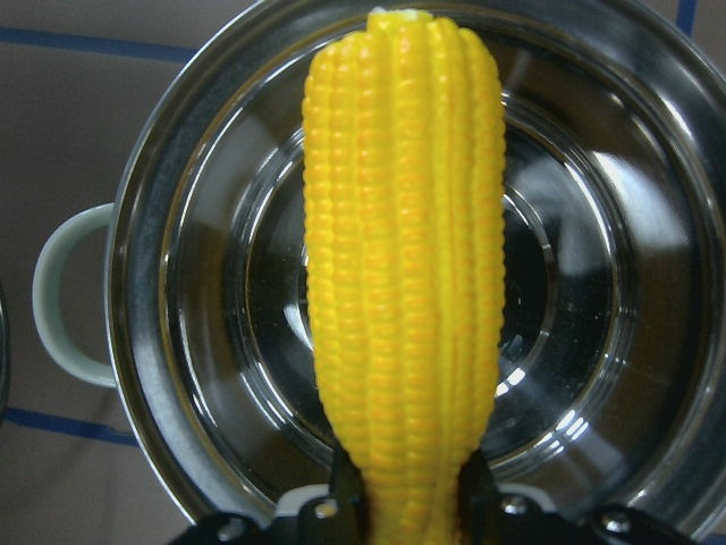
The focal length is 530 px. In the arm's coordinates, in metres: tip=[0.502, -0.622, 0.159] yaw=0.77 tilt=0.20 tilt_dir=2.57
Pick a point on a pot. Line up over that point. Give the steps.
Pot: pixel (633, 193)
Where the gripper would land: (404, 464)
Offset right in the picture ≈ 0.105 m
Offset up in the picture ≈ 0.099 m
Picture right, in the arm's axes = (cos(yaw), sin(yaw)) = (cos(0.77), sin(0.77)) = (0.718, 0.696)
Picture up, in the arm's axes = (-sin(yaw), cos(yaw)) = (-0.696, 0.718)
Move = offset right * picture right + offset up * picture up = 0.105 * (0.718, 0.696) + 0.099 * (-0.696, 0.718) = (0.006, 0.144) m
Target = tip + move = (0.502, -0.622) + (0.006, 0.144) = (0.508, -0.478) m
Length of the move = sqrt(0.006^2 + 0.144^2) = 0.144 m
Lined up before the move (within 0.02 m)? 0.144 >= 0.02, so no
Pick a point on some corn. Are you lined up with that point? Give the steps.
Corn: pixel (404, 116)
Where the gripper would land: (404, 464)
Offset right in the picture ≈ 0.002 m
Offset up in the picture ≈ 0.088 m
Picture right, in the arm's axes = (cos(yaw), sin(yaw)) = (cos(0.77), sin(0.77)) = (0.718, 0.696)
Picture up, in the arm's axes = (-sin(yaw), cos(yaw)) = (-0.696, 0.718)
Move = offset right * picture right + offset up * picture up = 0.002 * (0.718, 0.696) + 0.088 * (-0.696, 0.718) = (-0.060, 0.065) m
Target = tip + move = (0.502, -0.622) + (-0.060, 0.065) = (0.442, -0.557) m
Length of the move = sqrt((-0.060)^2 + 0.065^2) = 0.088 m
Lined up (within 0.02 m)? 0.088 >= 0.02, so no
